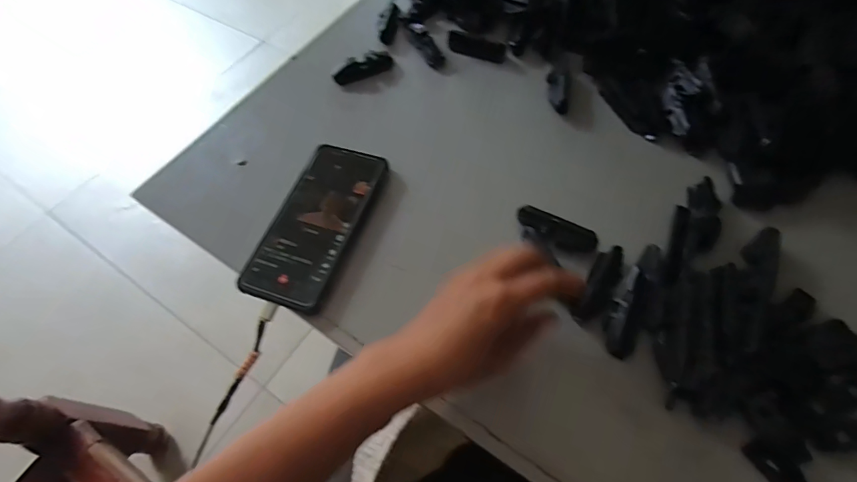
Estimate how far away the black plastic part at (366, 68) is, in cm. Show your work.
Edges: (332, 77), (391, 56)
Actual size ≈ 7.1 cm
Apparent size = sqrt((391 - 332)^2 + (77 - 56)^2) = 63 px
Focal length ≈ 450 px
Distance = focal length * actual size / apparent size = 450 * 7.1 / 63 = 50.7 cm
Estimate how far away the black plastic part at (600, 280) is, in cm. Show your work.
Edges: (618, 245), (581, 324)
Actual size ≈ 7.1 cm
Apparent size = sqrt((618 - 581)^2 + (324 - 245)^2) = 87 px
Distance = focal length * actual size / apparent size = 450 * 7.1 / 87 = 36.7 cm
